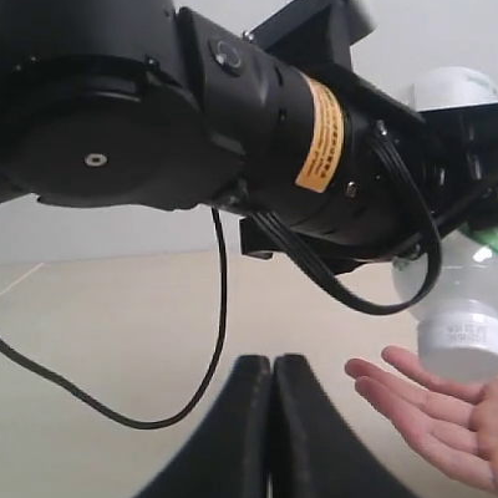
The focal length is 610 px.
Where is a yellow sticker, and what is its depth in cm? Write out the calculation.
Position in the image: (318, 171)
Opposite edges: (317, 192), (326, 88)
Apparent size = √((326 - 317)² + (192 - 88)²) = 104 px
True size ≈ 4.0 cm
Depth = focal length × true size / apparent size = 610 × 4.0 / 104 = 23.5 cm
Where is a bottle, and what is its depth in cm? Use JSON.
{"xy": [462, 330], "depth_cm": 28.1}
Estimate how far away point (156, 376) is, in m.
0.652
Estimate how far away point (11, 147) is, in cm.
17.5
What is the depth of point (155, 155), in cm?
18.9
